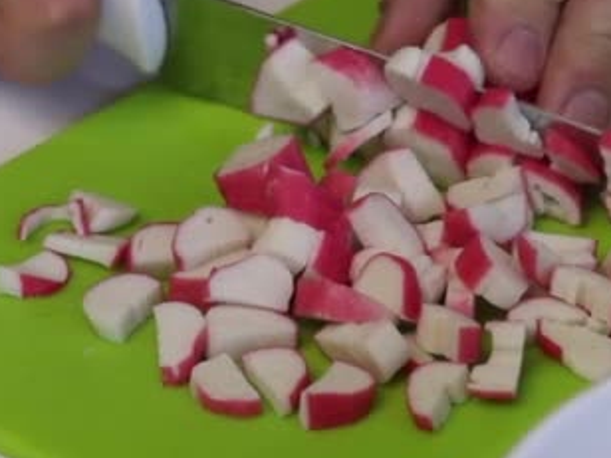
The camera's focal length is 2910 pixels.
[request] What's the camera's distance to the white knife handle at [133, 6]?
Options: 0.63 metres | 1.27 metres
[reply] 0.63 metres
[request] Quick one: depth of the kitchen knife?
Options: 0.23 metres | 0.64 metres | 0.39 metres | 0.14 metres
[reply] 0.64 metres
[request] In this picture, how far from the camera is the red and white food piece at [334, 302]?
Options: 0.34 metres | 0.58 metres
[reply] 0.58 metres
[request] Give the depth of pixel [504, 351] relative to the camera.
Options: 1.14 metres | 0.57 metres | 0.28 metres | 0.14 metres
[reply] 0.57 metres
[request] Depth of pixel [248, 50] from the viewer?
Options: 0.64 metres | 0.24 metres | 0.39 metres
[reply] 0.64 metres
